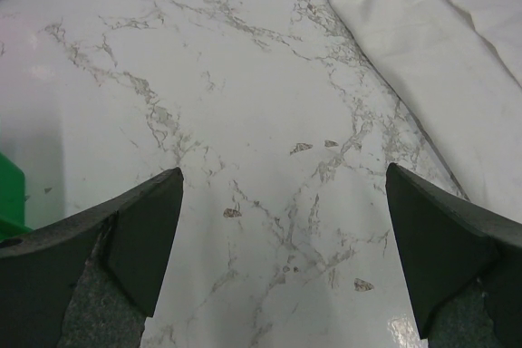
Forward gap along the approach axis between gripper tips and the white cloth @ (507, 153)? Measure in inches. 2.3
Relative to my fingertips, how far to the side is the white cloth? Measure in inches. right by 5.9
